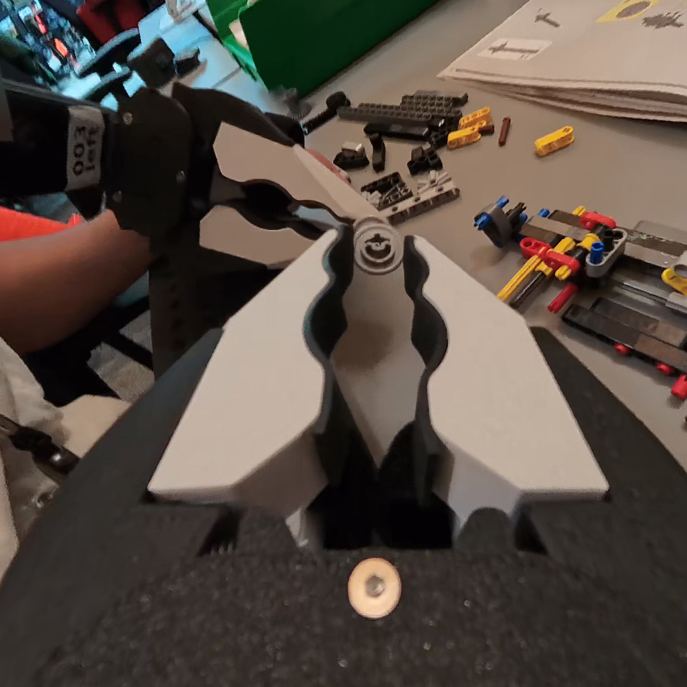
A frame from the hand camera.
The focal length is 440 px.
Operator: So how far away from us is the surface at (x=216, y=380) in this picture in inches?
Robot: 3.4 inches
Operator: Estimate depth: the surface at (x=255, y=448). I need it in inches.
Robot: 2.9 inches
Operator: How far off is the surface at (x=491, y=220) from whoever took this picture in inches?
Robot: 8.3 inches
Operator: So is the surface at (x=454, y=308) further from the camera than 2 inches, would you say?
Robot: Yes
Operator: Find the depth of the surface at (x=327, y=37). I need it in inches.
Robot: 16.7 inches
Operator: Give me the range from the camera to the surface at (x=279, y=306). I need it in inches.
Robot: 4.0 inches
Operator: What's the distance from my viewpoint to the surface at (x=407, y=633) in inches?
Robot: 2.0 inches
